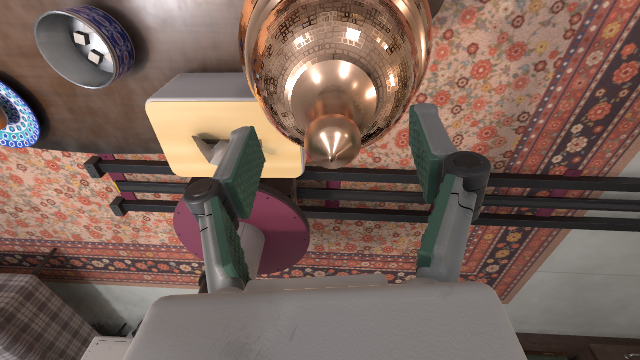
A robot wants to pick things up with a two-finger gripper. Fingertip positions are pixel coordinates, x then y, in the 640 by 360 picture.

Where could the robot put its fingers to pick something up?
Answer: [[109, 57], [140, 78]]

